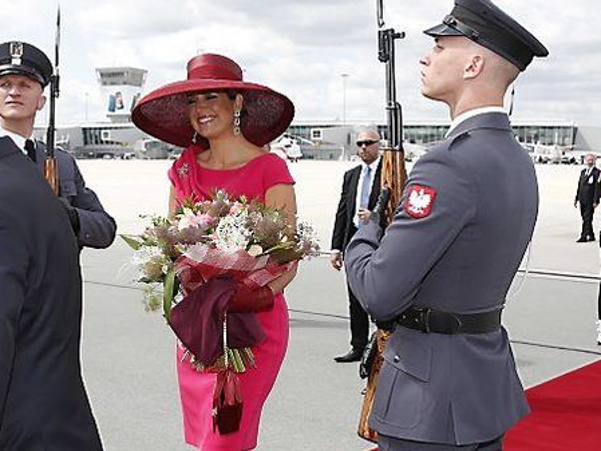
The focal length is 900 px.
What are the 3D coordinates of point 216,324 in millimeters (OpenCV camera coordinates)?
(-271, 318, 2883)

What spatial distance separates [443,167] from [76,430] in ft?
3.72

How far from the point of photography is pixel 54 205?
5.84 ft

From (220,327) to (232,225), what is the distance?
0.35 m

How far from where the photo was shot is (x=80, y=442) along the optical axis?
1.80 meters

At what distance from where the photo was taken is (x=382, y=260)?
236 centimetres

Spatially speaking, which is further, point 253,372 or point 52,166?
point 52,166

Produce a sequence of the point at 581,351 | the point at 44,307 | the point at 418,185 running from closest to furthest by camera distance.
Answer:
1. the point at 44,307
2. the point at 418,185
3. the point at 581,351

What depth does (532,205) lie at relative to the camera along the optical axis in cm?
251

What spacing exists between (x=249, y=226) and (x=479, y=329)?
2.58 feet

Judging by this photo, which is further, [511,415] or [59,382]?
[511,415]

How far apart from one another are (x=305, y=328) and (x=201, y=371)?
579cm

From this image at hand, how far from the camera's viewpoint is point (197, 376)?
3.18 m

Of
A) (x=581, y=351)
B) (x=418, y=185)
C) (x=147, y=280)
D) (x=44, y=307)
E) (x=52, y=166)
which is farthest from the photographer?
(x=581, y=351)

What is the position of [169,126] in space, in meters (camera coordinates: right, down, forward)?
(-0.57, -0.42, 3.90)

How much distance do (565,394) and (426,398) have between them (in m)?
4.37

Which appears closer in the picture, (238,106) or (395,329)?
(395,329)

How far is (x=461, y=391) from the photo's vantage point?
2425 mm

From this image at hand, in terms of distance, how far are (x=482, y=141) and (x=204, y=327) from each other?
106cm

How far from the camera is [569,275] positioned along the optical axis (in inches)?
508

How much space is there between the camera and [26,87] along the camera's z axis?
370cm

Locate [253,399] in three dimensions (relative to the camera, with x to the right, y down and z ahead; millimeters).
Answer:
(-166, 618, 3177)

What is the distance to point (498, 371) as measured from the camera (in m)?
2.52
